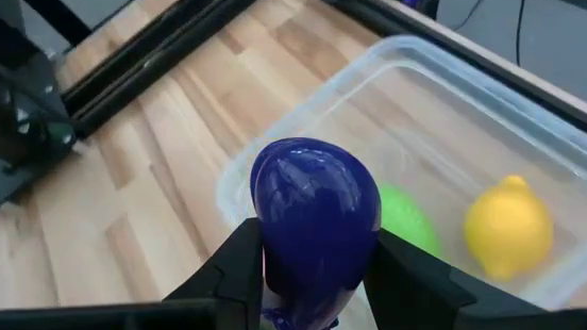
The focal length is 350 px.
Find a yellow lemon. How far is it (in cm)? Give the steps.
Position in the image: (508, 221)
Endpoints: (475, 255), (543, 204)
Apparent size = sqrt((543 - 475)^2 + (255 - 204)^2) = 85 px
Physical size ≈ 4.5 cm
Distance from the camera = focal length * physical size / apparent size = 350 * 4.5 / 85 = 18.5 cm
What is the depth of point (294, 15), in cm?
37.8
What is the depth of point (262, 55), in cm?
36.7
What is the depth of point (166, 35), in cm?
42.0
